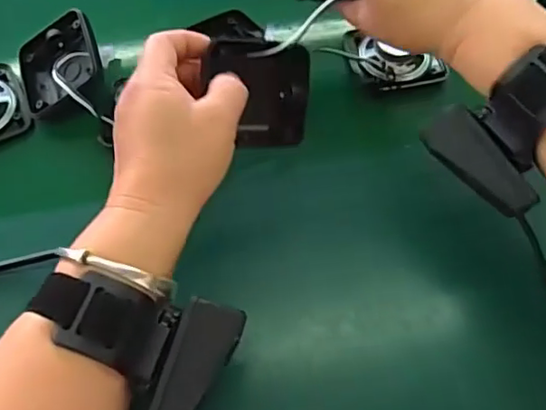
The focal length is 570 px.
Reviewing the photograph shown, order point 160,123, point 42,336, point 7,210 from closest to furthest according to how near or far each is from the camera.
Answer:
point 42,336 → point 160,123 → point 7,210

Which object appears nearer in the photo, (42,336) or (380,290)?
(42,336)

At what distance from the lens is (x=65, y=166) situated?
1.401ft

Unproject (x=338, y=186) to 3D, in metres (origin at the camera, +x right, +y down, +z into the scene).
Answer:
(0.050, -0.016, 0.442)

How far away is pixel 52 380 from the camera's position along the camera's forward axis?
0.814 ft

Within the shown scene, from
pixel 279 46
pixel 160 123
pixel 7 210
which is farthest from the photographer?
pixel 7 210

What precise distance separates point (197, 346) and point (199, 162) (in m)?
0.090

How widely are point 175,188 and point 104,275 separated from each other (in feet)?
0.176

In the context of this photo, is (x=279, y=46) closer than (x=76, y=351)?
No

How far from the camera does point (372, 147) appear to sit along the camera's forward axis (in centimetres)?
43.7

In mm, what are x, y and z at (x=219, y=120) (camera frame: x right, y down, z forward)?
(-29, -46, 301)

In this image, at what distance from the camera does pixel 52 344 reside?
25.3 cm

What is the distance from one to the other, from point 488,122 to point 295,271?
190mm

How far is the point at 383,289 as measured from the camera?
43.4cm

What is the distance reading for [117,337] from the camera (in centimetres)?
26.1

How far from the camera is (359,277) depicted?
1.439 ft

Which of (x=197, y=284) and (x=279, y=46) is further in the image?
(x=197, y=284)

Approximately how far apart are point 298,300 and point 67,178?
7.70 inches

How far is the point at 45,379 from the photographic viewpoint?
0.809ft

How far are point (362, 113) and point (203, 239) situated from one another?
0.155 m

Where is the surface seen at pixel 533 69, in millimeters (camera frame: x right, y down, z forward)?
(132, -70, 289)

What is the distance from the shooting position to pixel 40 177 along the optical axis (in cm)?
42.2

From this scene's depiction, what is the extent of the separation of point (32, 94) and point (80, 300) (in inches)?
9.14
